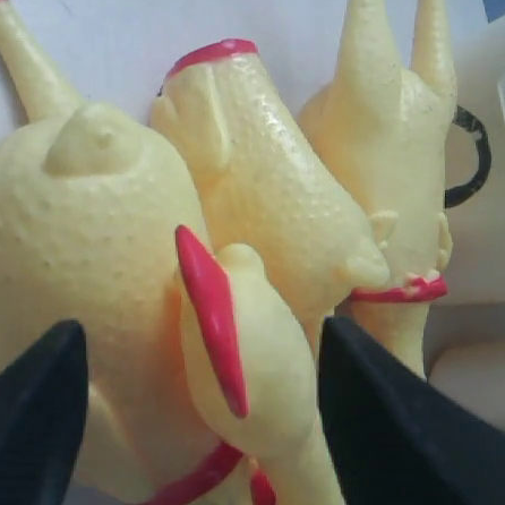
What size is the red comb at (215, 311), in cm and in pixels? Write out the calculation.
True span ~ 4.5 cm
Endpoints: (188, 229), (247, 406)
Apparent span = sqrt((247 - 188)**2 + (406 - 229)**2) = 187 px
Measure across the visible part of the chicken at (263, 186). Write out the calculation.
True span ~ 12.1 cm
Endpoints: (174, 65), (345, 296)
Apparent span = sqrt((345 - 174)**2 + (296 - 65)**2) = 287 px
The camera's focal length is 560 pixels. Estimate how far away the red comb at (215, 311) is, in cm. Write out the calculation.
Depth = focal length * true span / apparent span = 560 * 4.5 / 187 = 13.5 cm
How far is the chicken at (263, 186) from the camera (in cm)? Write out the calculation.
Depth = focal length * true span / apparent span = 560 * 12.1 / 287 = 23.6 cm
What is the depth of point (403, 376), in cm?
9.0
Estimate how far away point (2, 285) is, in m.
0.151
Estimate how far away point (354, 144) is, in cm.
27.0
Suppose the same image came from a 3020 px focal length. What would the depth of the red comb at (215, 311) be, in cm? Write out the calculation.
Depth = focal length * true span / apparent span = 3020 * 4.5 / 187 = 72.7 cm
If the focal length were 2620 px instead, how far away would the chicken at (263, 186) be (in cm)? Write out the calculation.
Depth = focal length * true span / apparent span = 2620 * 12.1 / 287 = 110.5 cm
